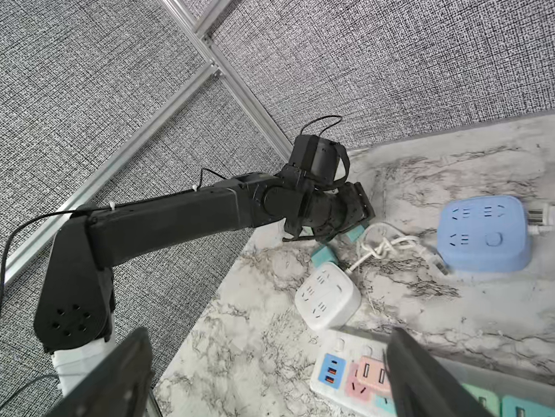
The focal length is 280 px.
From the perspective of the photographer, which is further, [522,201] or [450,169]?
[450,169]

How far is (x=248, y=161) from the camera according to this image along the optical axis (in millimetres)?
915

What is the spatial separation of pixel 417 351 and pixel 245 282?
0.674m

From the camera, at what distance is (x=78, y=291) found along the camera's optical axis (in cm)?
28.6

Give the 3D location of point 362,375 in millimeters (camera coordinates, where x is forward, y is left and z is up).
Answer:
(372, -107, -194)

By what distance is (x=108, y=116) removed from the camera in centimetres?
68.5

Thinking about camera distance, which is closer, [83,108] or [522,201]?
[522,201]

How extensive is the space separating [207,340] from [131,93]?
23.88 inches

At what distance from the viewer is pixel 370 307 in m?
0.464

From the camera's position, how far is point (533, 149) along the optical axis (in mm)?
439

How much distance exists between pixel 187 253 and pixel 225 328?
0.242m

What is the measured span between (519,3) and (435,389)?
0.525 m

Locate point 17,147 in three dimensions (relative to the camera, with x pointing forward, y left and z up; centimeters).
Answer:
(58.5, 55.7, 12.1)

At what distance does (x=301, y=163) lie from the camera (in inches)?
15.91

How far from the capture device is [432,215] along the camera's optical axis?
491mm

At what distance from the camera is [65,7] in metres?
0.620

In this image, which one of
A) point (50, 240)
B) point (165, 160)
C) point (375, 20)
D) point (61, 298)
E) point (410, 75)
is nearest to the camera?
point (61, 298)

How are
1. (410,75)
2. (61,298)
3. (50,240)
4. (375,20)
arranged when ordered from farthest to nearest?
1. (50,240)
2. (410,75)
3. (375,20)
4. (61,298)

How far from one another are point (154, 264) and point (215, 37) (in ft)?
2.015

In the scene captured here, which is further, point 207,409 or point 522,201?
point 207,409

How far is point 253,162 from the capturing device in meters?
0.923

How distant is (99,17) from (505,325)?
96.0 cm

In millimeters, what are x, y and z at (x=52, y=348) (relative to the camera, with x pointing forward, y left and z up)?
(293, 228, -131)
